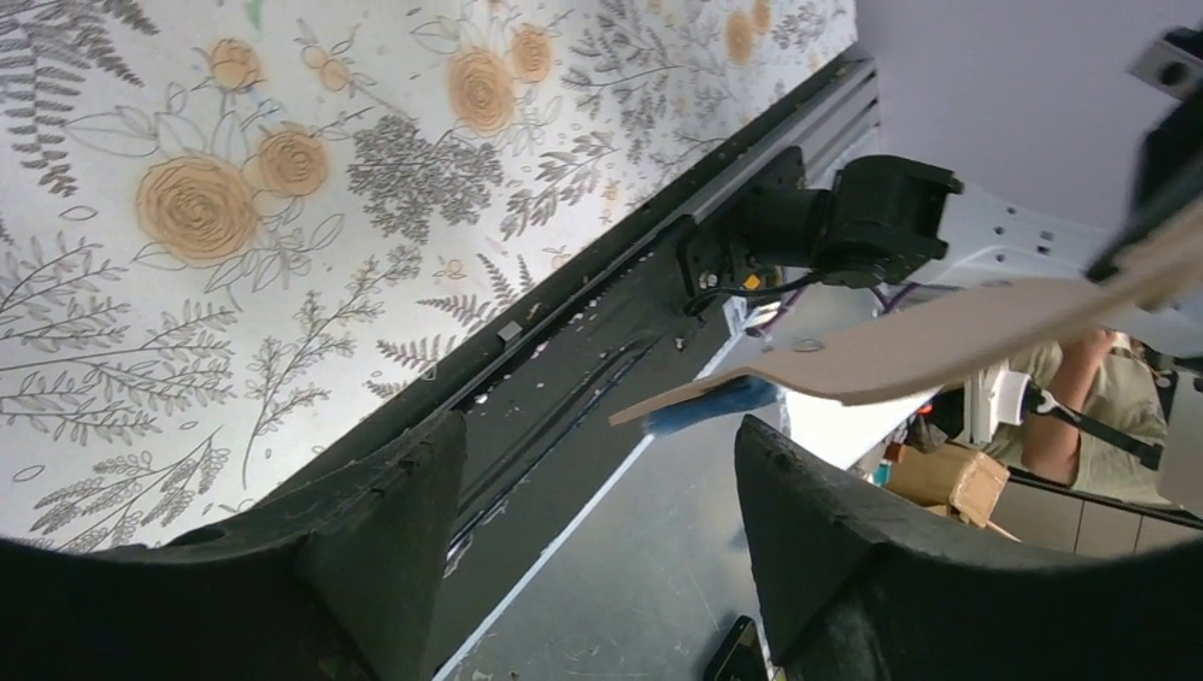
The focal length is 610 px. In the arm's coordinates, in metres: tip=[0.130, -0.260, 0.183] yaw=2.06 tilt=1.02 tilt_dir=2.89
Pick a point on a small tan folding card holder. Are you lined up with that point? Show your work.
Small tan folding card holder: pixel (887, 358)
Going straight down, the gripper lands at: (300, 338)
Offset right in the picture ≈ 0.014 m
Offset up in the picture ≈ 0.023 m, ignoring height (the point only appears below the landing spot because of the viewpoint)
Picture right, in the arm's axes = (cos(yaw), sin(yaw)) = (cos(2.06), sin(2.06)) = (-0.470, 0.883)
Picture up, in the arm's axes = (-sin(yaw), cos(yaw)) = (-0.883, -0.470)
Move = offset right · picture right + offset up · picture up = 0.014 · (-0.470, 0.883) + 0.023 · (-0.883, -0.470) = (-0.027, 0.002) m
Target = tip + move = (0.130, -0.260) + (-0.027, 0.002) = (0.103, -0.258) m
Length of the move = √((-0.027)² + 0.002²) = 0.027 m
Lined up (within 0.02 m)? 0.027 ≥ 0.02, so no
